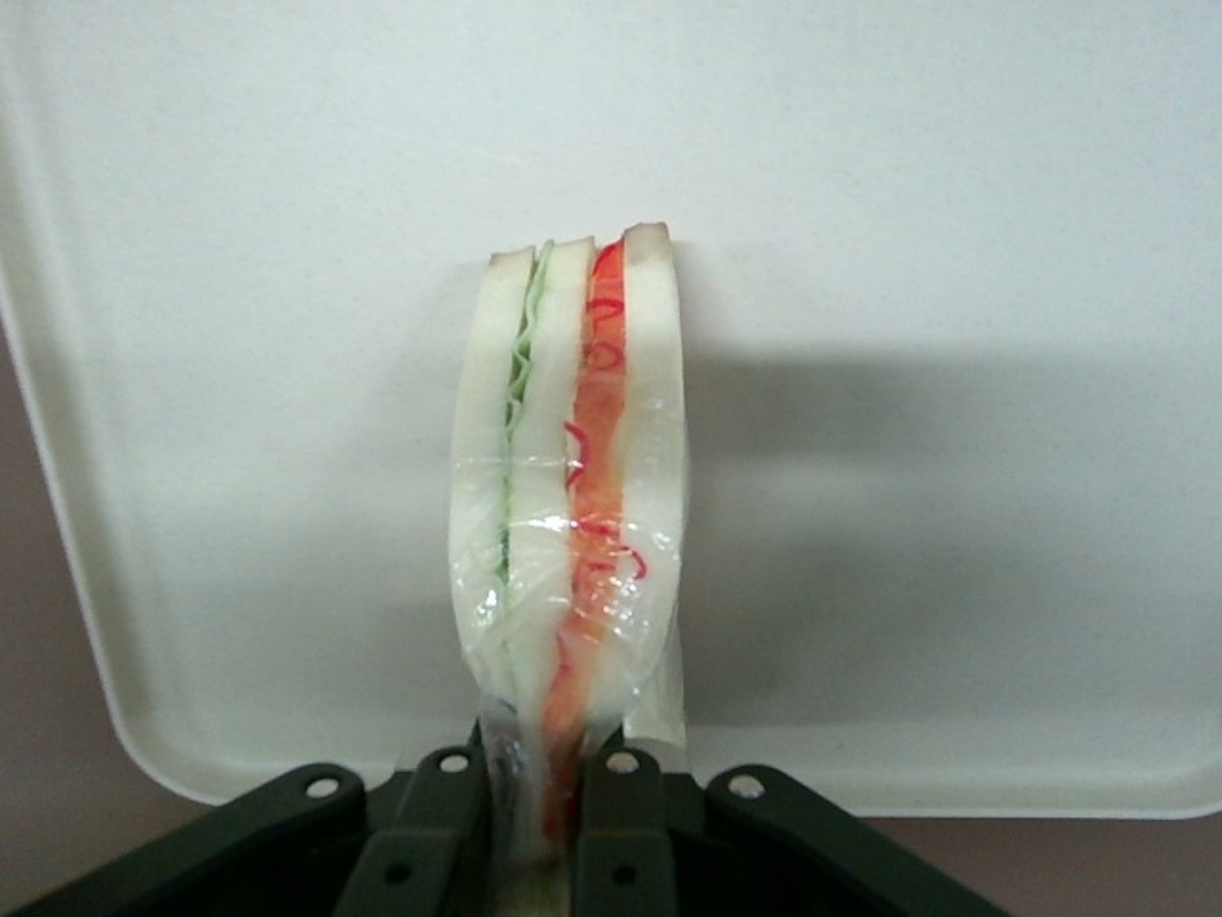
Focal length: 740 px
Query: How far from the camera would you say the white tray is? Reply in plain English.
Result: I'd say 19.8cm.
